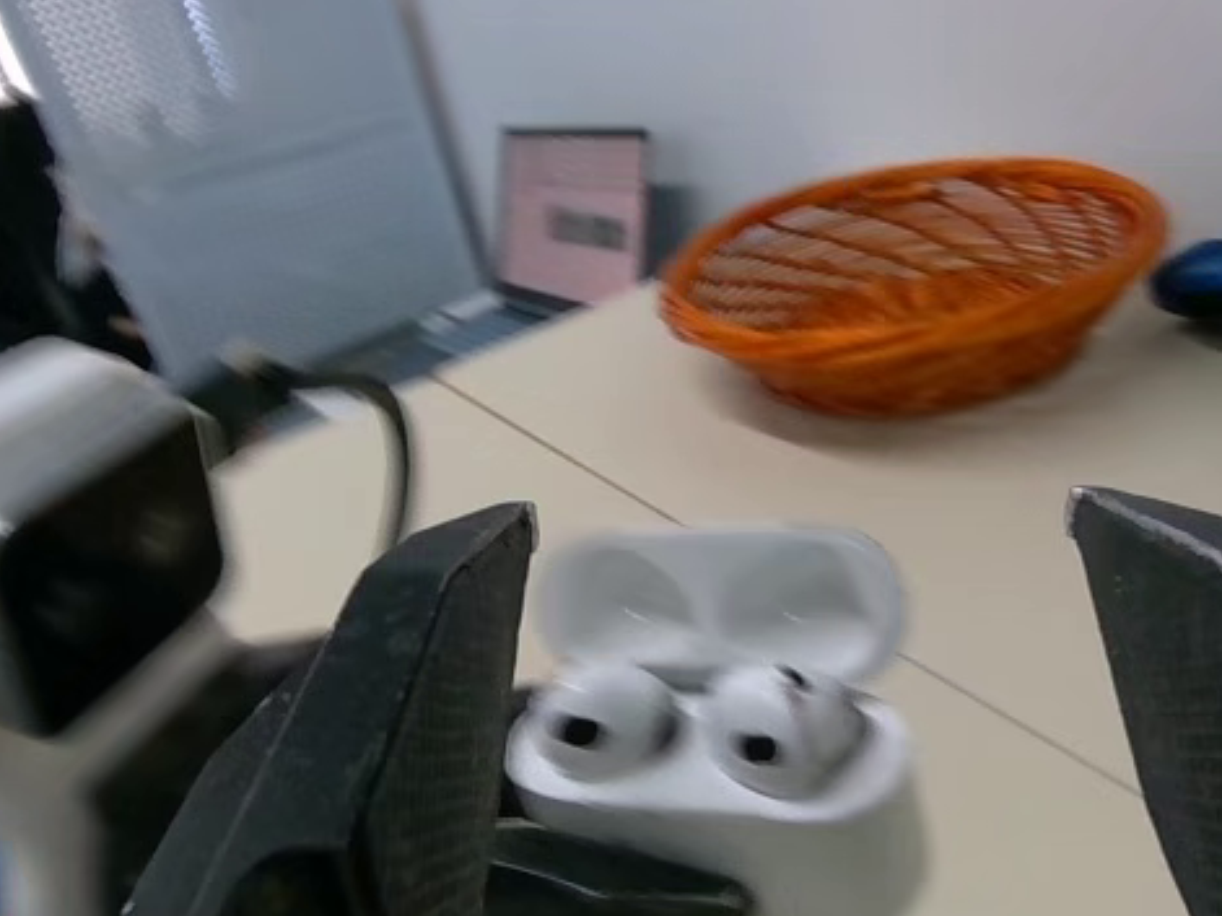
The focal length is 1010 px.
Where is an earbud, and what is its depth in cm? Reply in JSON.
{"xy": [784, 725], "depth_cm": 12.8}
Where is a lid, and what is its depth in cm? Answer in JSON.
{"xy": [686, 605], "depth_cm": 15.0}
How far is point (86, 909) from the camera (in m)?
0.155
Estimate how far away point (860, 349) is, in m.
0.482
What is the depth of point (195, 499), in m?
0.164
